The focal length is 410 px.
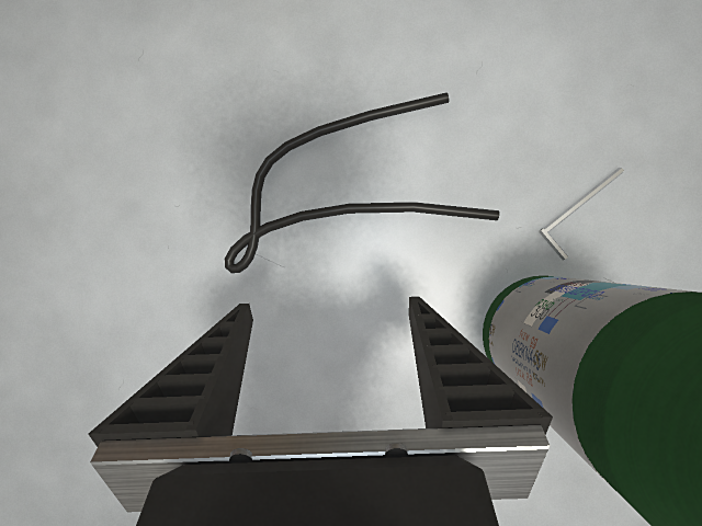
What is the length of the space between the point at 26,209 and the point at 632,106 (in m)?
0.37

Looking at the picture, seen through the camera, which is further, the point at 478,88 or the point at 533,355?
the point at 478,88

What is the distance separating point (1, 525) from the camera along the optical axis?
0.875ft

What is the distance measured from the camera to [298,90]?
249 mm

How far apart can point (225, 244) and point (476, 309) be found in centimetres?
15.7

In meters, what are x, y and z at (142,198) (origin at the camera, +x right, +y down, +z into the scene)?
(-0.130, -0.040, 0.257)

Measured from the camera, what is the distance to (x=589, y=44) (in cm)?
23.7

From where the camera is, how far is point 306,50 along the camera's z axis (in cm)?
24.9

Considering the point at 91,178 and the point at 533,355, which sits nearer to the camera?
the point at 533,355

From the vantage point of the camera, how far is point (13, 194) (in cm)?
26.3

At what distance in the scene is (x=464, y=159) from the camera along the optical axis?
24.3cm

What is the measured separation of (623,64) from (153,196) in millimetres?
289

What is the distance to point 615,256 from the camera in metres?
0.24

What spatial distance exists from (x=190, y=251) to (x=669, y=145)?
288 millimetres

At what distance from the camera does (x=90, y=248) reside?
260mm

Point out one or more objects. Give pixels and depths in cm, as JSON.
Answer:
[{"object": "bottle", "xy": [613, 381], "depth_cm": 11.0}, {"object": "hex key", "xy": [574, 208], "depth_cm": 23.6}]

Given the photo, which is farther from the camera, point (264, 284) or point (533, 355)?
point (264, 284)

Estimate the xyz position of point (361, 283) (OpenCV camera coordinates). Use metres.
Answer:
(0.006, 0.012, 0.248)
